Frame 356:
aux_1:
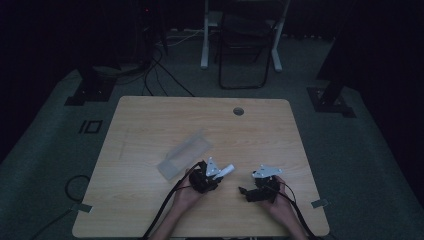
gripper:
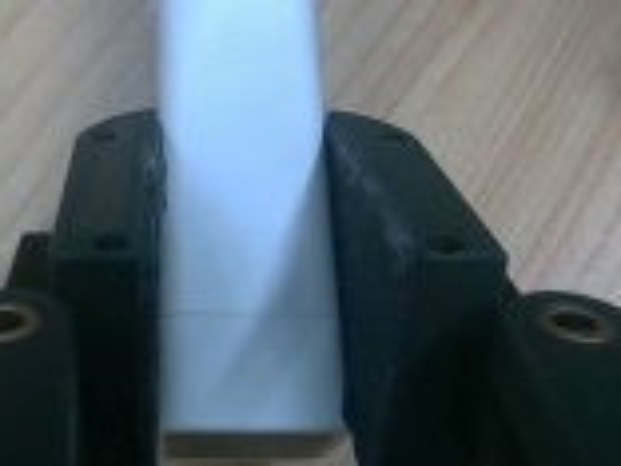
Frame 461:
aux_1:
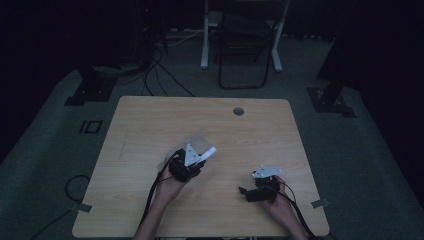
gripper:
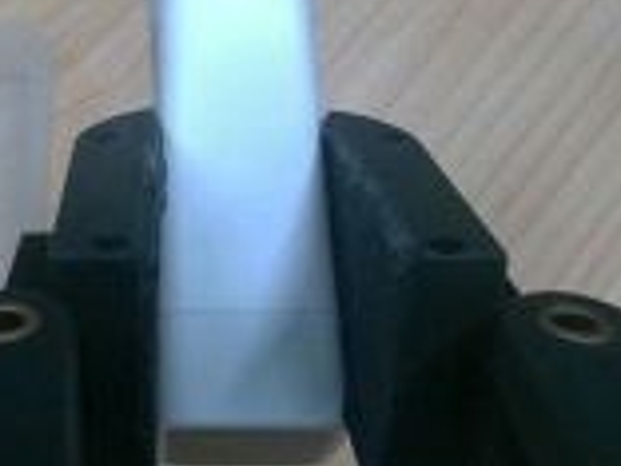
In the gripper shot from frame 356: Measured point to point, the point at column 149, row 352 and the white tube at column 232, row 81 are 30 mm apart.
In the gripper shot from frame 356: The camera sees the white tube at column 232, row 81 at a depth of 91 mm.
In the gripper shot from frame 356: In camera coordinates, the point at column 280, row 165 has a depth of 91 mm.
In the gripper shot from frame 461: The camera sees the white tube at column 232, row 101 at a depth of 103 mm.
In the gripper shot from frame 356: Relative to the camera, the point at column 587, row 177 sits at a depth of 142 mm.
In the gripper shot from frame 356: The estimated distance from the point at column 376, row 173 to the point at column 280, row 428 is 27 mm.
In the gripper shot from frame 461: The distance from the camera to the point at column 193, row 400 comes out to 88 mm.
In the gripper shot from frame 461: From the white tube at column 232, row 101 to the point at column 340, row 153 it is 15 mm.
